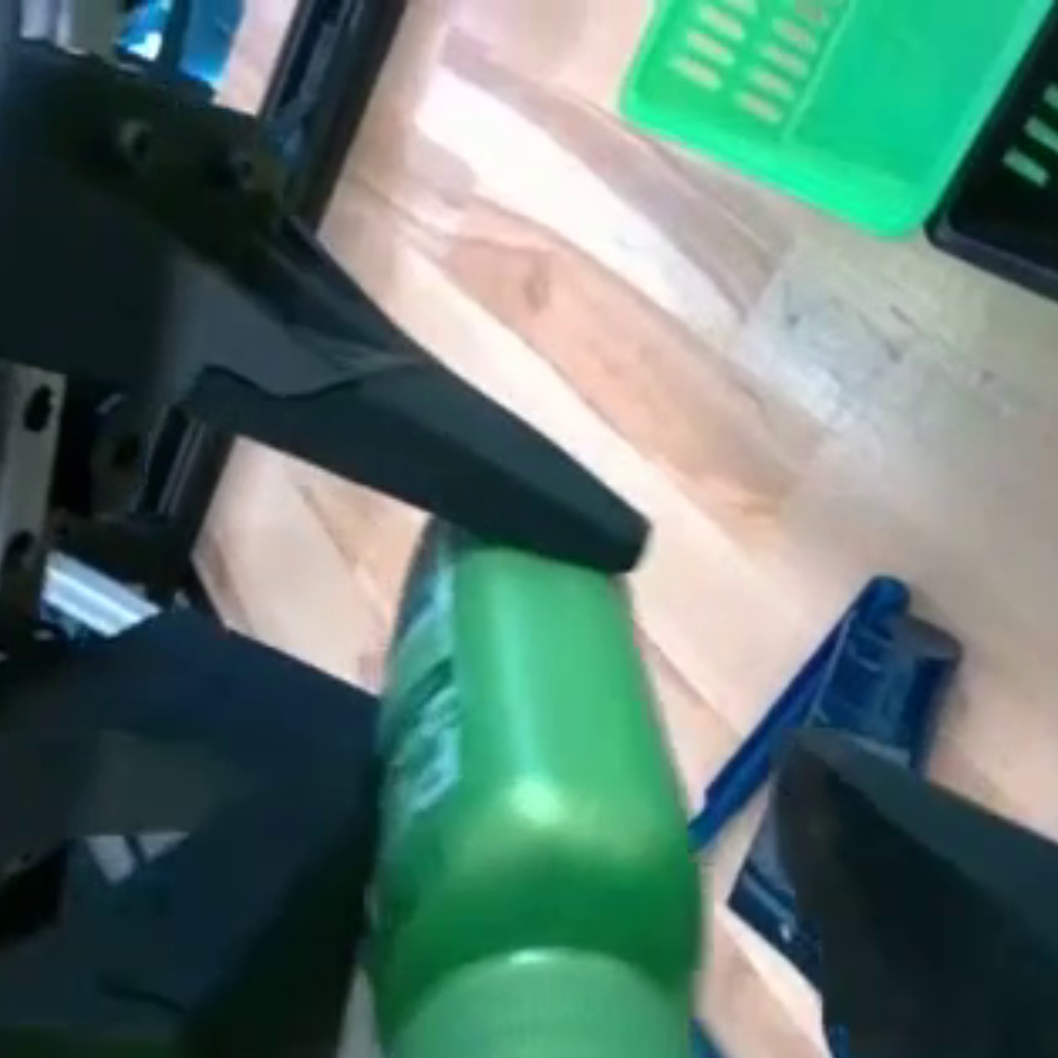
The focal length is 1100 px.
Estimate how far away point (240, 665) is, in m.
0.16
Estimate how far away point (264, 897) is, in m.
0.07
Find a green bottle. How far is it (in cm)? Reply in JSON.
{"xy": [534, 887], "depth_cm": 7.7}
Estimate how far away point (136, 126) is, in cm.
11.7
